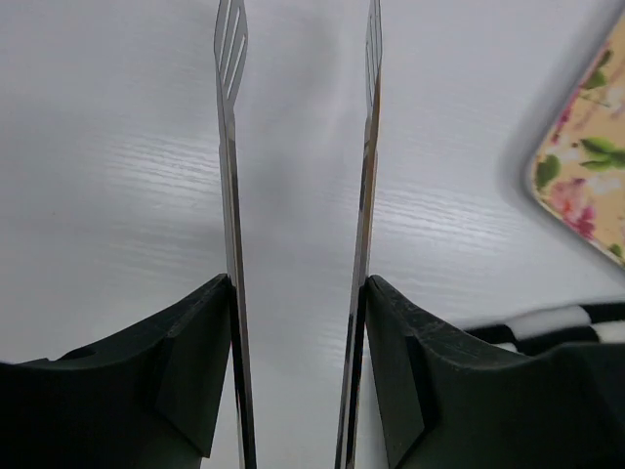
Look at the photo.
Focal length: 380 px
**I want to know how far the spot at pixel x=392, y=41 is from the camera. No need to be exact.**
0.22 m

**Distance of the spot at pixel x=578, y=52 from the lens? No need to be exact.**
0.24 m

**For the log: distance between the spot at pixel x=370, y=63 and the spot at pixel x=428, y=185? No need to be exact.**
0.08 m

